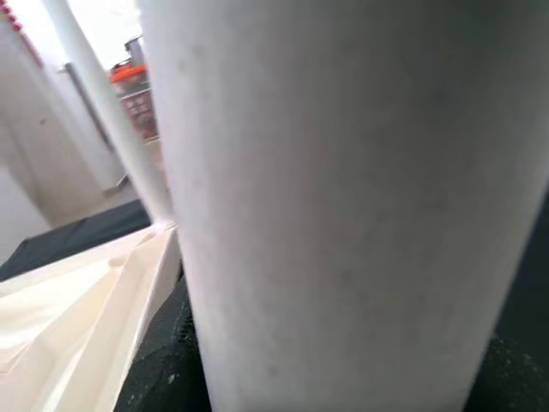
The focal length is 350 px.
<question>the depth at the spot at pixel column 306, row 173? (Unit: mm)</question>
<answer>approximately 51 millimetres</answer>
<question>Please report the distance between the lens and the spot at pixel column 479, row 121. (Unit: mm)</question>
<answer>approximately 49 millimetres</answer>
<question>Which is closer to where the photo was taken from, the spot at pixel column 412, row 31 or the spot at pixel column 144, row 189?</question>
<answer>the spot at pixel column 412, row 31</answer>
<question>Calculate the distance from the spot at pixel column 479, row 121 to the spot at pixel column 163, row 203. (Unit: mm)</question>
<answer>approximately 428 millimetres</answer>
<question>Does the gap between the lens and the spot at pixel column 97, row 61 exceed 300 millimetres? Answer yes or no.</question>
<answer>yes</answer>
<question>Any idea how far the spot at pixel column 144, row 189 is from the spot at pixel column 151, row 245? (Unit: mm)</question>
<answer>approximately 69 millimetres</answer>
<question>the depth at the spot at pixel column 163, row 203? (Unit: mm)</question>
<answer>approximately 442 millimetres</answer>
